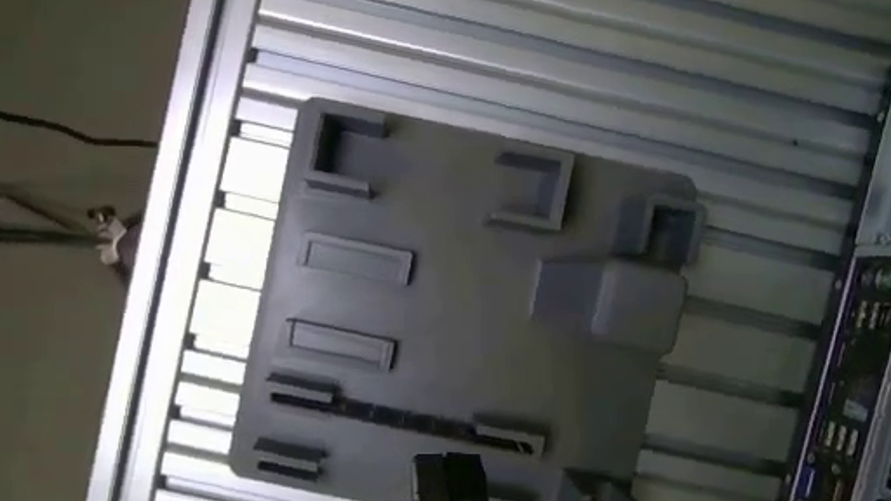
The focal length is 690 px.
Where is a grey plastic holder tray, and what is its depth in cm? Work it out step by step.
Location: (477, 289)
Edge pixels: (264, 284), (656, 366)
Apparent size = √((656 - 264)² + (366 - 284)²) = 400 px
True size ≈ 21.4 cm
Depth = focal length · true size / apparent size = 690 · 21.4 / 400 = 36.9 cm
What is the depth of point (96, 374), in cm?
112.5
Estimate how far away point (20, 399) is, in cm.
113.0
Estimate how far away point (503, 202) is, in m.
0.363
